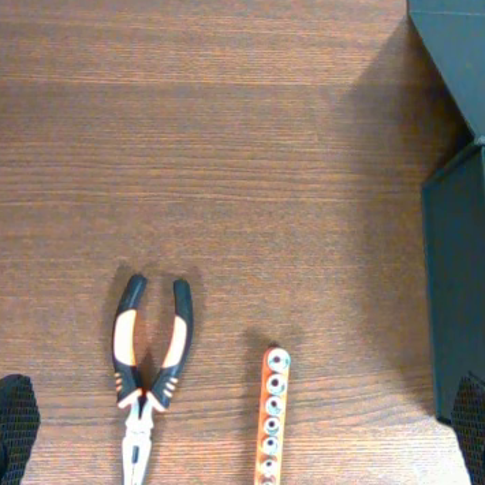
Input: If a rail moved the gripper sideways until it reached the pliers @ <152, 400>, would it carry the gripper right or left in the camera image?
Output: Left.
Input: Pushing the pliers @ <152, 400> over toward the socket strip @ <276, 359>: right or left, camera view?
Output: Right.
